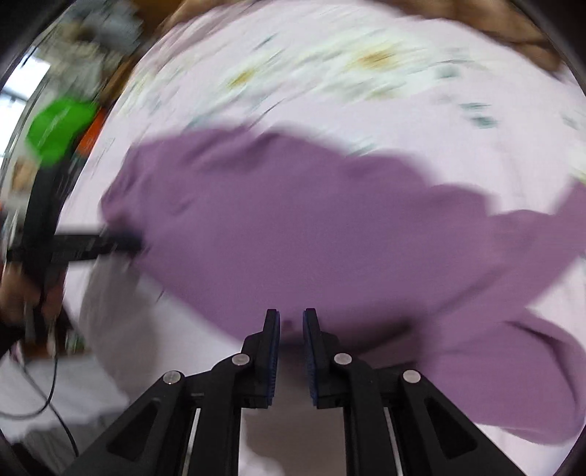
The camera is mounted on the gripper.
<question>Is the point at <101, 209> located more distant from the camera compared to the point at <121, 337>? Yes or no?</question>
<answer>yes</answer>
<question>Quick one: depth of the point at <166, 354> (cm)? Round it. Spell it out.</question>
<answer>eighteen centimetres</answer>
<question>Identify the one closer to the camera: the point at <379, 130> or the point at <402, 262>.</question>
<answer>the point at <402, 262></answer>
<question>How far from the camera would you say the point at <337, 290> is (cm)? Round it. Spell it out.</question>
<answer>sixteen centimetres</answer>
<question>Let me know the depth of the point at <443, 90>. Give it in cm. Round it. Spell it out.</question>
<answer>sixteen centimetres</answer>
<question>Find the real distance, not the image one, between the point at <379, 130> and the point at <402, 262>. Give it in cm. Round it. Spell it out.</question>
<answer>thirteen centimetres</answer>
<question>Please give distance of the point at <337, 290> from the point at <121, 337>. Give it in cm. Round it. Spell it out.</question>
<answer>twenty-five centimetres</answer>
